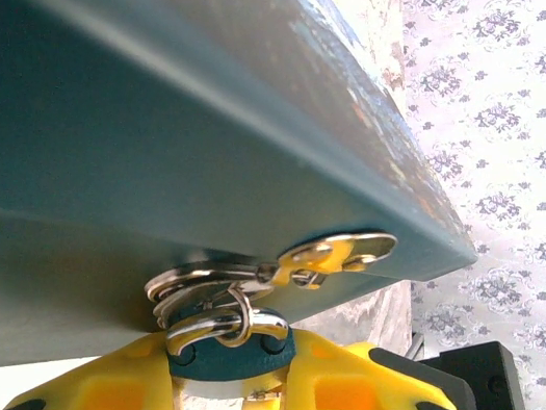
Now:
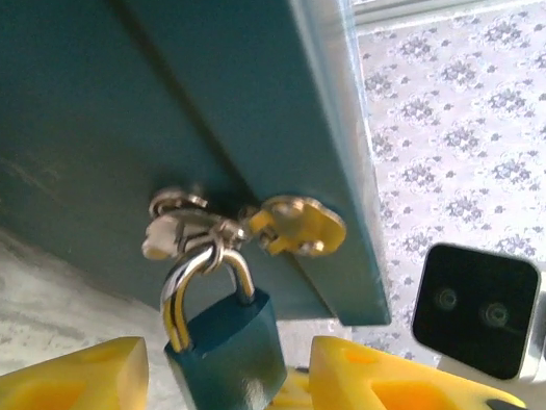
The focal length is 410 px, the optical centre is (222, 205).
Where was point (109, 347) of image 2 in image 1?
on the gripper
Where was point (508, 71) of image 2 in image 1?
out of view
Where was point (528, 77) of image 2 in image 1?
out of view
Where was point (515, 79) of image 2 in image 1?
out of view
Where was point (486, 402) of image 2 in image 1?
on the gripper
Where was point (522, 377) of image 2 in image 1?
out of view
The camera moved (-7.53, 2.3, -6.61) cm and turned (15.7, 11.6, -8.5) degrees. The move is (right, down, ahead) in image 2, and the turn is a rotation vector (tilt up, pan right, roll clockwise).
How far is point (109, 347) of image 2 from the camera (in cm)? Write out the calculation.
Match in image 1: it moves with the camera, so can't triangulate
Estimated depth ≈ 8.3 cm
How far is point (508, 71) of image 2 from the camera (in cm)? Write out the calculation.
Match in image 1: out of view, so can't triangulate
Estimated depth ≈ 64.9 cm
